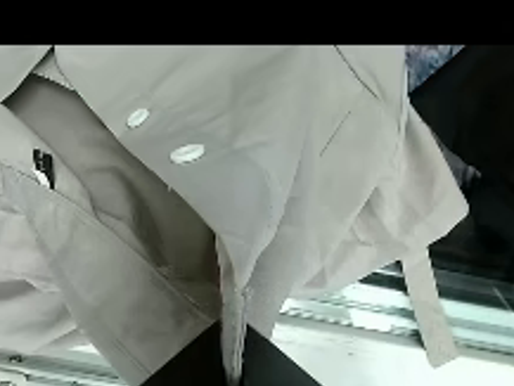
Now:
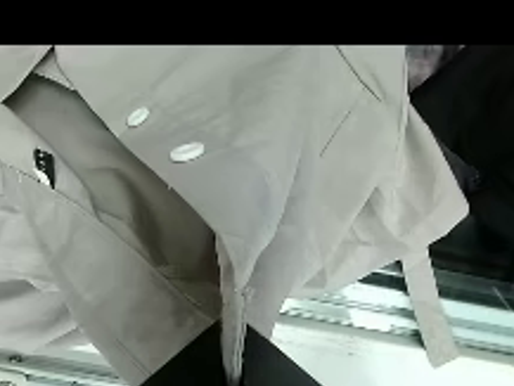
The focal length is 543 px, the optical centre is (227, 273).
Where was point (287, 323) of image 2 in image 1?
[287, 323]
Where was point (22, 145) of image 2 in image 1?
[21, 145]
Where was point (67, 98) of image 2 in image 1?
[67, 98]
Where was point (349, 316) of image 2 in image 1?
[348, 316]
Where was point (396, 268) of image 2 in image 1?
[396, 268]
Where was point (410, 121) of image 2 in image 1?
[410, 122]
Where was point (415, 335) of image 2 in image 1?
[415, 335]
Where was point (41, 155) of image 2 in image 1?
[40, 155]
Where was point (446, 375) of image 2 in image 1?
[446, 375]
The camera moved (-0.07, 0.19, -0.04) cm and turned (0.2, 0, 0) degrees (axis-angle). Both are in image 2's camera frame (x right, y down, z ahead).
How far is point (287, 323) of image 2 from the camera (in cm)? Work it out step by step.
Match in image 1: (287, 323)
Lens distortion: small
Without the rotation = (287, 323) rotated by (-0.2, 0, 0) degrees = (287, 325)
Shift in y = 325 - 323 = 2 px, too small to triangulate
Estimated depth ~ 45.2 cm
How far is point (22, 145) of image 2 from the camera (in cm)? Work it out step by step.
Match in image 1: (21, 145)
Lens distortion: small
Without the rotation = (21, 145) rotated by (-0.2, 0, 0) degrees = (21, 147)
Shift in y = 147 - 145 = 2 px, too small to triangulate
Estimated depth ~ 32.9 cm
